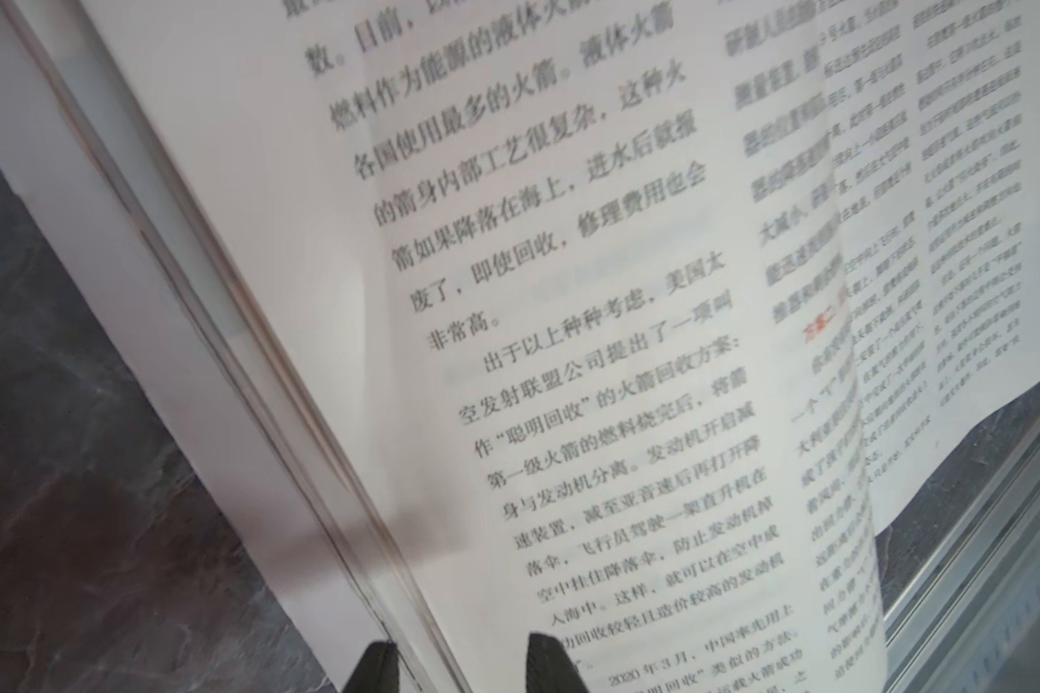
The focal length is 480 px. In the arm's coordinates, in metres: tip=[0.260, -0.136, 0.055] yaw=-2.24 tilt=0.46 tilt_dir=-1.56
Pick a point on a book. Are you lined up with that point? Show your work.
Book: at (632, 227)
Going straight down, the gripper lands at: (421, 574)
Gap right in the image ≈ 0.036 m
Gap up in the image ≈ 0.079 m
Image right, in the arm's axes = (cos(yaw), sin(yaw)) = (cos(-2.24), sin(-2.24)) = (-0.620, -0.784)
Image up, in the arm's axes = (-sin(yaw), cos(yaw)) = (0.784, -0.620)
Move = gap right · image right + gap up · image up = 0.036 · (-0.620, -0.784) + 0.079 · (0.784, -0.620) = (0.040, -0.077) m
Target = tip + move = (0.260, -0.136) + (0.040, -0.077) = (0.300, -0.213) m
Distance to move = √(0.040² + (-0.077)²) = 0.087 m
Lined up (within 0.02 m)? 0.087 ≥ 0.02, so no
